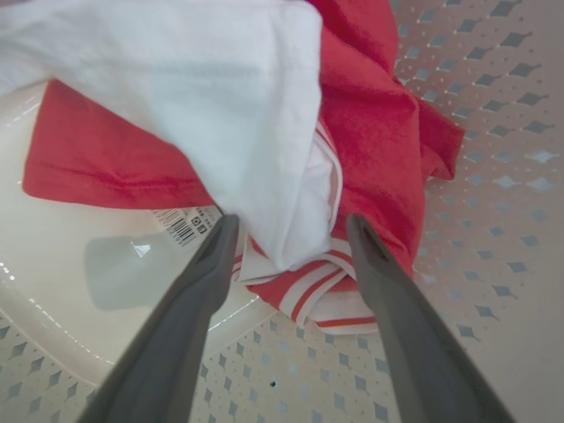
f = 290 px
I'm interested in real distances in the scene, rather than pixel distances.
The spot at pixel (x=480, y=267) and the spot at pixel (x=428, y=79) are 0.094 m apart.
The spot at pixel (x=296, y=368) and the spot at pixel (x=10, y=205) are 0.183 m apart.
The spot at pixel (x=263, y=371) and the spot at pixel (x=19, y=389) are 0.124 m apart.
